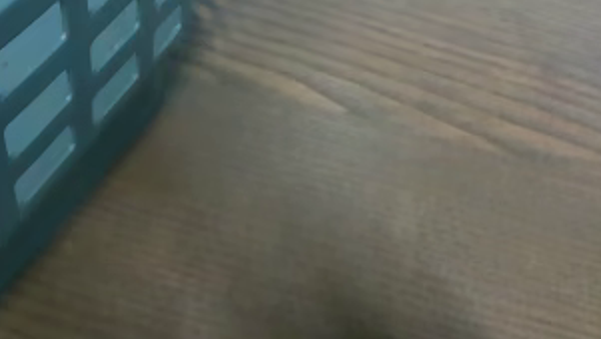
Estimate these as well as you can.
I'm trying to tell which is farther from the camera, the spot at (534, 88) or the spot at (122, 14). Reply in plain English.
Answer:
The farther one is the spot at (534, 88).
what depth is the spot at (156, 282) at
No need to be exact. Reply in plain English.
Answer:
Estimated at 233mm.
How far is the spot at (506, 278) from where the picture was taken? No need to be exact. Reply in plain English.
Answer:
Roughly 245mm from the viewpoint.
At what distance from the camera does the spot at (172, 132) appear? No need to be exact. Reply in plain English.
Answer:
Roughly 278mm from the viewpoint.
